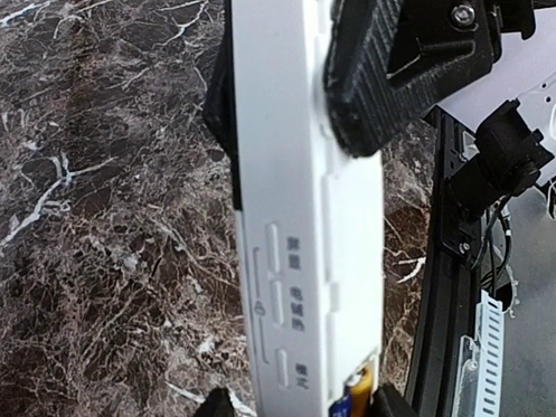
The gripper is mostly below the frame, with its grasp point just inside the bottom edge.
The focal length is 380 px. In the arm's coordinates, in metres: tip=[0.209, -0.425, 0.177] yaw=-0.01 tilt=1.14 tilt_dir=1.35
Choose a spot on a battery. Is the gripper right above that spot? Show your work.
Battery: at (356, 410)
Going straight down, the gripper lands at: (303, 402)
Offset right in the image ≈ 0.008 m
Offset up in the image ≈ -0.004 m
Image right, in the arm's axes = (cos(yaw), sin(yaw)) = (cos(-0.01), sin(-0.01)) = (1.000, -0.010)
Image up, in the arm's axes = (-sin(yaw), cos(yaw)) = (0.010, 1.000)
Move = offset right × image right + offset up × image up = 0.008 × (1.000, -0.010) + (-0.004) × (0.010, 1.000) = (0.008, -0.004) m
Goal = tip + move = (0.209, -0.425) + (0.008, -0.004) = (0.217, -0.429) m
Distance to move = √(0.008² + (-0.004)²) = 0.009 m
Lined up (within 0.02 m)? 0.009 < 0.02, so yes
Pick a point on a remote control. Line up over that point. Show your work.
Remote control: at (303, 209)
Going straight down, the gripper lands at: (303, 402)
Offset right in the image ≈ -0.022 m
Offset up in the image ≈ 0.026 m
Image right, in the arm's axes = (cos(yaw), sin(yaw)) = (cos(-0.01), sin(-0.01)) = (1.000, -0.010)
Image up, in the arm's axes = (-sin(yaw), cos(yaw)) = (0.010, 1.000)
Move = offset right × image right + offset up × image up = -0.022 × (1.000, -0.010) + 0.026 × (0.010, 1.000) = (-0.022, 0.026) m
Goal = tip + move = (0.209, -0.425) + (-0.022, 0.026) = (0.187, -0.399) m
Distance to move = √((-0.022)² + 0.026²) = 0.034 m
Lined up already (within 0.02 m)? 0.034 ≥ 0.02, so no
